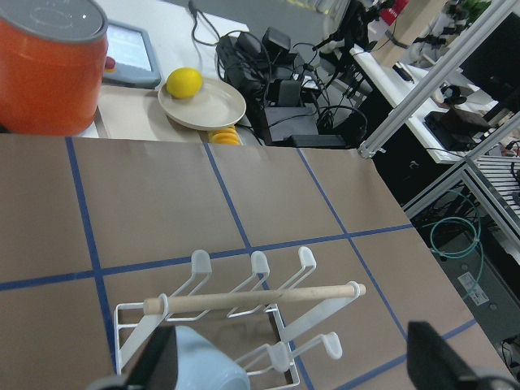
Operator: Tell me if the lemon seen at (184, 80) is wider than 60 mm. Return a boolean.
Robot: True
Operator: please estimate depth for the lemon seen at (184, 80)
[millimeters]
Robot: 841
